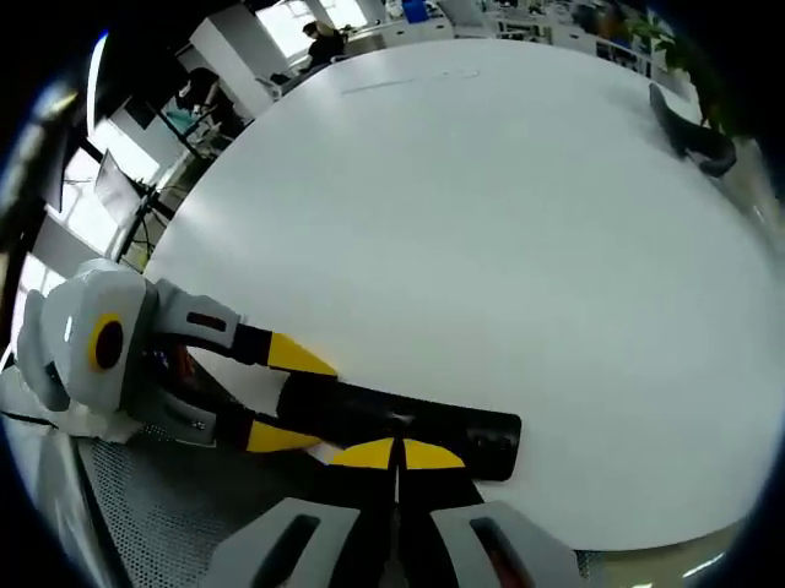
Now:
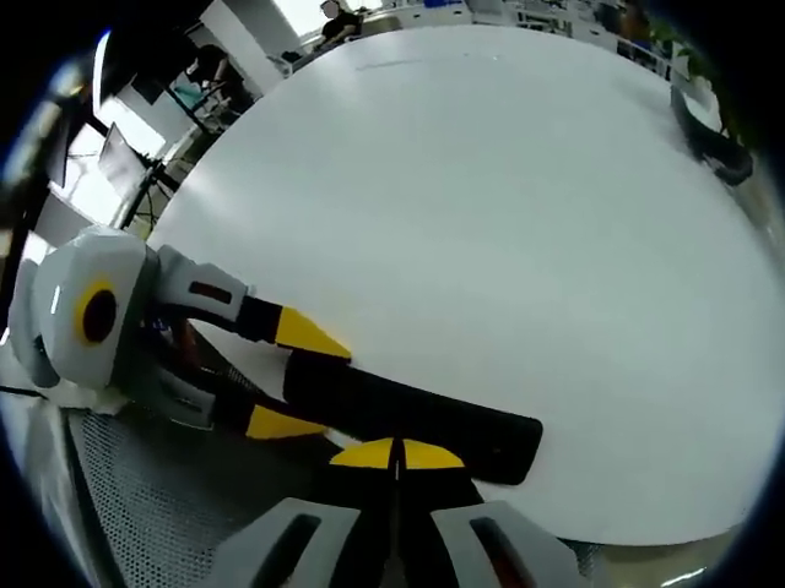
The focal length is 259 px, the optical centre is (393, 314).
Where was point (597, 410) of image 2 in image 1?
[583, 409]
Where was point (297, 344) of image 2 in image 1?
[288, 366]
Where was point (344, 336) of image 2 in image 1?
[329, 355]
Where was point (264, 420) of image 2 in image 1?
[263, 435]
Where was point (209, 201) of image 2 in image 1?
[203, 228]
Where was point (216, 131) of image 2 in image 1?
[208, 156]
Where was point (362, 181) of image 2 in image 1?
[345, 205]
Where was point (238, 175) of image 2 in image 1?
[230, 203]
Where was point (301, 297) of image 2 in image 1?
[292, 318]
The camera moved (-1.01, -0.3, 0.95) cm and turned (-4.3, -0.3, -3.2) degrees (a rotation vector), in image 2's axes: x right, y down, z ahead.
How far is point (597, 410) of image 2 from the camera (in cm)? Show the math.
Match in image 1: (583, 409)
Lens distortion: too large to triangulate
Depth by eye: about 10.7 cm
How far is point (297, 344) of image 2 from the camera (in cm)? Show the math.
Match in image 1: (288, 366)
Lens distortion: too large to triangulate
Depth by eye: about 13.9 cm
